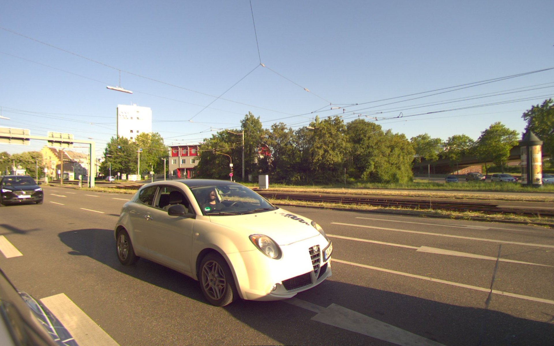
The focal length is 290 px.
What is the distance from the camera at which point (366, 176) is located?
4883cm

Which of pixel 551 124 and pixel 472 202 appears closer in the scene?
pixel 472 202

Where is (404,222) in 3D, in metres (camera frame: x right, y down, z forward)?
(4.27, 1.58, 9.31)

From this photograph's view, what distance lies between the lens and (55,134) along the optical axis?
34.6 m

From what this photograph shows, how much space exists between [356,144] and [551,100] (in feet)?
138

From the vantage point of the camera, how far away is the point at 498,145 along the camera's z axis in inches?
2794

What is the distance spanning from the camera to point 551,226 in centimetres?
826

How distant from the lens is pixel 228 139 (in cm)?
6645

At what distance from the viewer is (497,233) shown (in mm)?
7236

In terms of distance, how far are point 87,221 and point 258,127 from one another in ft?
174

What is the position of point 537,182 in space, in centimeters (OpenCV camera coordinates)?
(2384, 92, 2589)

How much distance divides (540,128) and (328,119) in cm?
4328

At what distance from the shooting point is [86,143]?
36.5 meters

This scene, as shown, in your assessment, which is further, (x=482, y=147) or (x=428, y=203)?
(x=482, y=147)

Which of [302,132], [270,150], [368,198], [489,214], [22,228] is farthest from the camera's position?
[302,132]

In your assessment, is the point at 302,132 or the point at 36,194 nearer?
the point at 36,194

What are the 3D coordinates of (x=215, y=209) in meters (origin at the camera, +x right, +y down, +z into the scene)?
(-0.99, 0.63, 5.02)

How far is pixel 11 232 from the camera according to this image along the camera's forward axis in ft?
27.0

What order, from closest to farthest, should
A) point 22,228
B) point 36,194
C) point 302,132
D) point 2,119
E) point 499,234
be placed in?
point 499,234, point 22,228, point 36,194, point 2,119, point 302,132

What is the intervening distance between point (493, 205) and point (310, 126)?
36.0m

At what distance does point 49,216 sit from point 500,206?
783 inches

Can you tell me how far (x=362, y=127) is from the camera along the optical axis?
4688 centimetres

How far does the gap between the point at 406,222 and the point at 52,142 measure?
1553 inches
